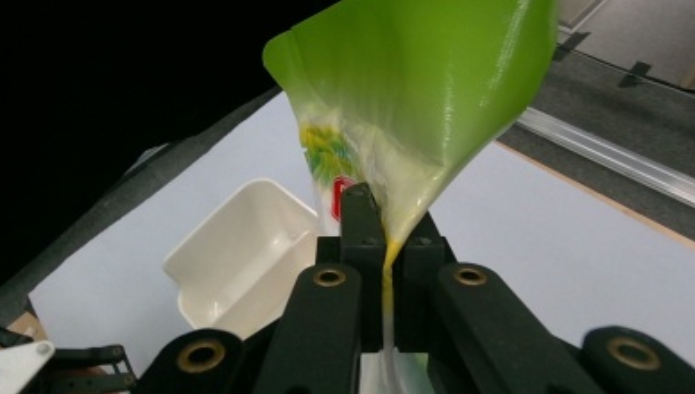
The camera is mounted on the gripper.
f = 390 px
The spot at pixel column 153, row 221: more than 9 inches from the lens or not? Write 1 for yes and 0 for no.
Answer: 1
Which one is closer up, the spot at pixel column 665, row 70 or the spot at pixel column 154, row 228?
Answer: The spot at pixel column 154, row 228.
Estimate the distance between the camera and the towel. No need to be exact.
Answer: I can't see the towel here.
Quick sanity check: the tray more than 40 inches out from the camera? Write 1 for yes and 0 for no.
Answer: 0
